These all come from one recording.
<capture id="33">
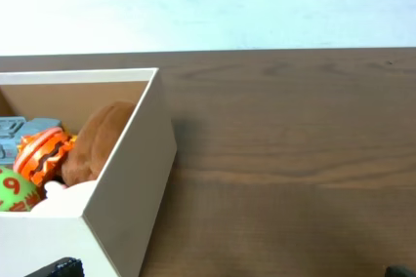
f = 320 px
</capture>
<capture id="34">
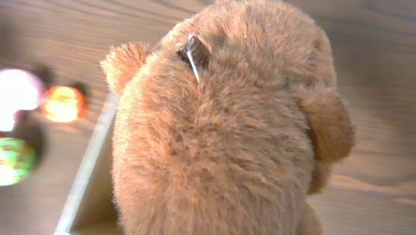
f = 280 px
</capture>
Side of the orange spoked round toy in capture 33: left.
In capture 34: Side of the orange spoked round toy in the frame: left.
